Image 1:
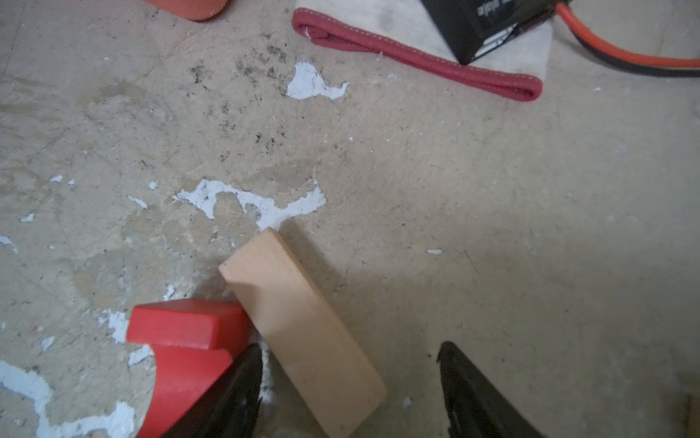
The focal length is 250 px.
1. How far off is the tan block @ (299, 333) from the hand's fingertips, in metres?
roughly 0.020 meters
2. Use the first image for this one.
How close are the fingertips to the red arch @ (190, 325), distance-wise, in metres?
roughly 0.055 meters
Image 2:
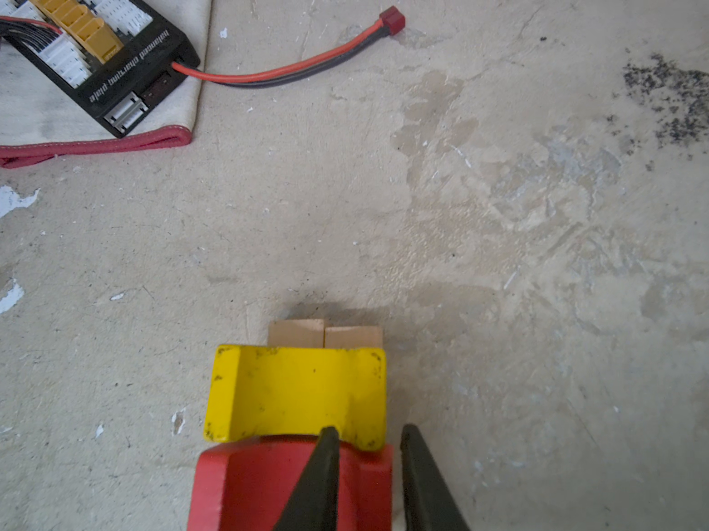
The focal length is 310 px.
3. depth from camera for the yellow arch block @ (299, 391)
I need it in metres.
roughly 0.103 meters
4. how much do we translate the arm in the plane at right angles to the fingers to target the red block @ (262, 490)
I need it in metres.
0.033 meters left, 0.016 meters down
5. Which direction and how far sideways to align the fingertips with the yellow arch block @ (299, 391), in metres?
0.021 meters left
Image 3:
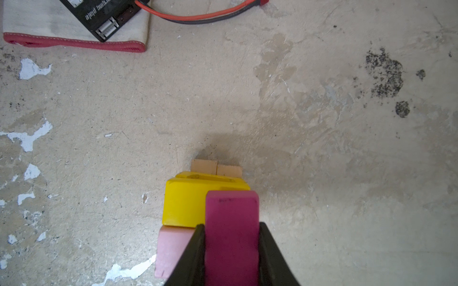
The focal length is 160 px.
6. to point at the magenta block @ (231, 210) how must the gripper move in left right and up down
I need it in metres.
0.003 meters right, 0.019 meters up
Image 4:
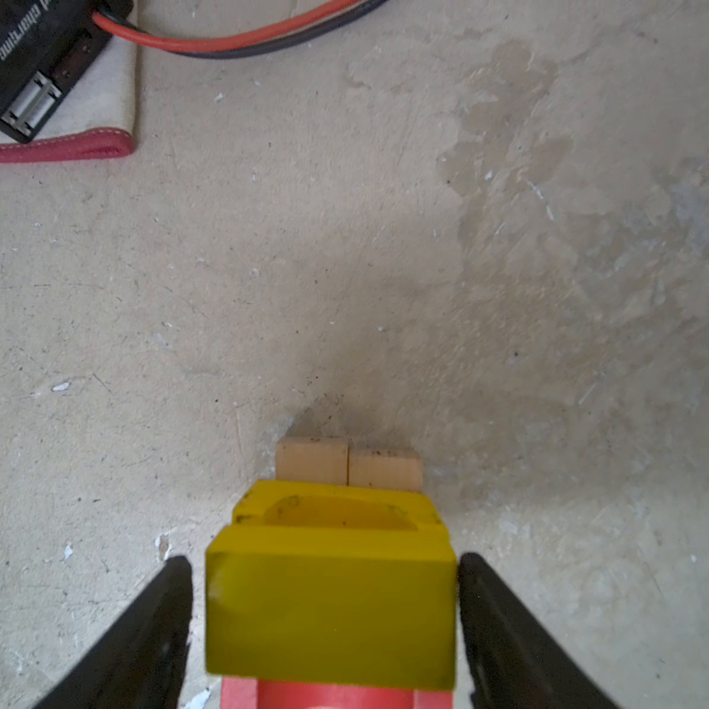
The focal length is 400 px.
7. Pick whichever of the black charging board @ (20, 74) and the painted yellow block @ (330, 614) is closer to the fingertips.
the painted yellow block
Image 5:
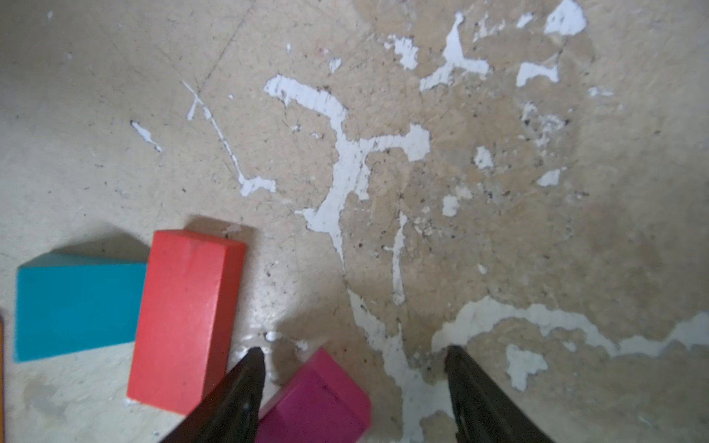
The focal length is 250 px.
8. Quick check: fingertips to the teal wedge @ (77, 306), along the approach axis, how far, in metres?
roughly 0.007 meters
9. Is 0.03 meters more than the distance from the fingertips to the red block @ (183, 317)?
no
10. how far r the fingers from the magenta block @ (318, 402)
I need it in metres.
roughly 0.017 meters
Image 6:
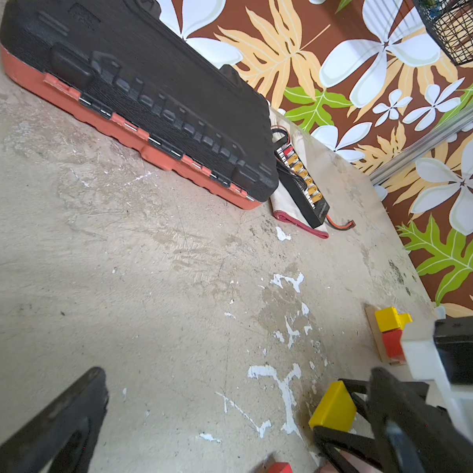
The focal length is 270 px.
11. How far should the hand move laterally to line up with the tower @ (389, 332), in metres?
0.224 meters right
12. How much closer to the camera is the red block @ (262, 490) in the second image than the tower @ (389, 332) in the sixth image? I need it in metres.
0.286 meters
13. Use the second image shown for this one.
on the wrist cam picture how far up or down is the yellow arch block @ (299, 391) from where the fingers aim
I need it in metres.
0.007 meters up
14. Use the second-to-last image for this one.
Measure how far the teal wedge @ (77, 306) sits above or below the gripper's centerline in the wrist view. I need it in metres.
0.021 meters up
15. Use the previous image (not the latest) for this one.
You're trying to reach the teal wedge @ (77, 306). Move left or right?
left
